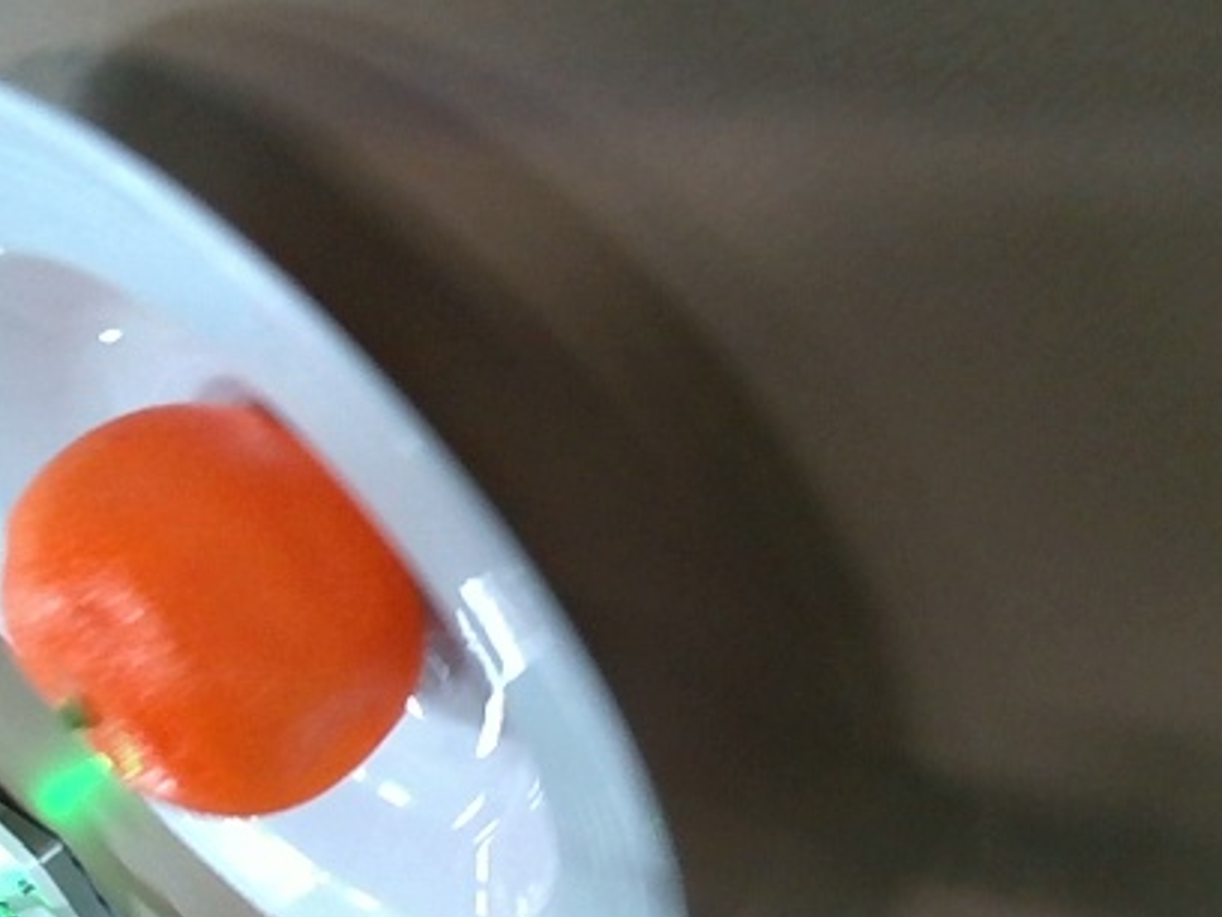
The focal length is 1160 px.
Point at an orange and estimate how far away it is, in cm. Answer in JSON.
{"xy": [211, 606], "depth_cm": 18.2}
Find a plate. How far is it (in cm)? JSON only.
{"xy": [16, 289], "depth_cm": 20.3}
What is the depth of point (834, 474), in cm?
14.4
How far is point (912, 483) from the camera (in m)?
0.138
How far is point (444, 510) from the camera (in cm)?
14.8
